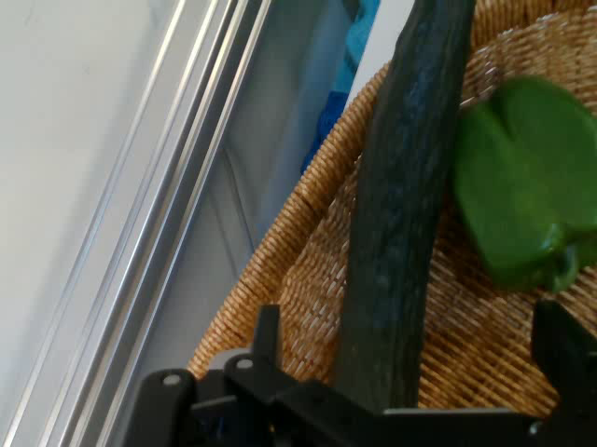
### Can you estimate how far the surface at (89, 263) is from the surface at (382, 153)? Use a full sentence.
The surface at (382, 153) and the surface at (89, 263) are 362 mm apart.

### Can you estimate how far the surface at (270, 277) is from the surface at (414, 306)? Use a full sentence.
The surface at (414, 306) and the surface at (270, 277) are 78 mm apart.

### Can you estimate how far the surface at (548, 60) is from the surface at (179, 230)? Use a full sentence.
The surface at (179, 230) and the surface at (548, 60) are 375 mm apart.

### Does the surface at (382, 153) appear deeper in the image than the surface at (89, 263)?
nope

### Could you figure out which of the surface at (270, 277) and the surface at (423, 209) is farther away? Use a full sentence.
When the surface at (270, 277) and the surface at (423, 209) are compared by camera distance, the farther is the surface at (270, 277).

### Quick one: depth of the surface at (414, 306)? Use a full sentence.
The photo places the surface at (414, 306) at a depth of 236 mm.

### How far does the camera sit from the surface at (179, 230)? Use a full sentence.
The camera is separated from the surface at (179, 230) by 547 mm.

